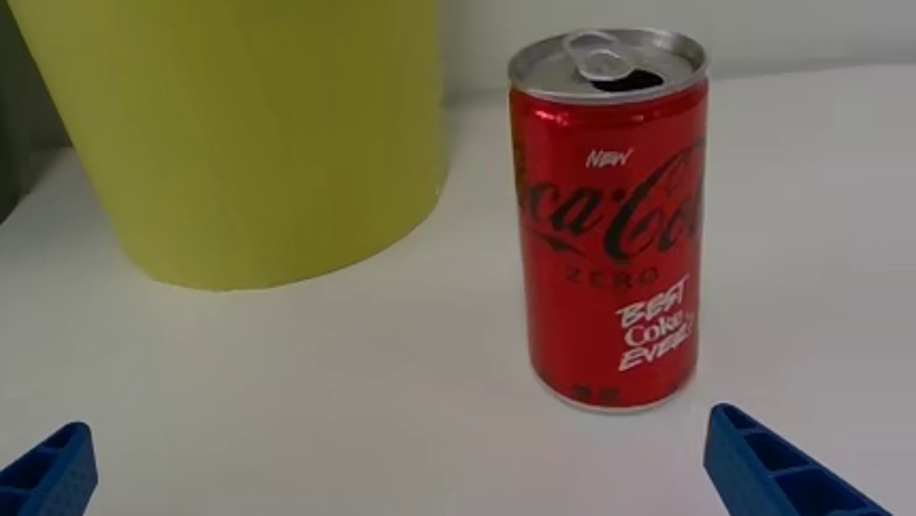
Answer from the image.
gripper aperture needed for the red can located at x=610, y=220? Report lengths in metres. ~0.049 metres
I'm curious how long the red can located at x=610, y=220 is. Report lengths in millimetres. ~111 millimetres
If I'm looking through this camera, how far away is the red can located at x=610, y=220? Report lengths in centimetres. ~21.7 centimetres
